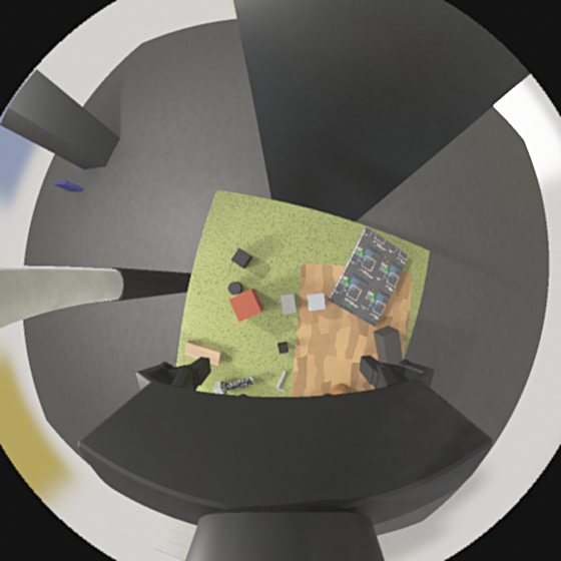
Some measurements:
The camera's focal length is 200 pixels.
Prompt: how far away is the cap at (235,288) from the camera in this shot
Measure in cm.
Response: 39.0 cm

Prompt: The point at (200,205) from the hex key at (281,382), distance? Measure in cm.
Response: 128.0 cm

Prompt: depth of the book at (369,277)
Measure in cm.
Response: 39.1 cm

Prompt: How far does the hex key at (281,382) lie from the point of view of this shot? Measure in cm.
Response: 40.3 cm

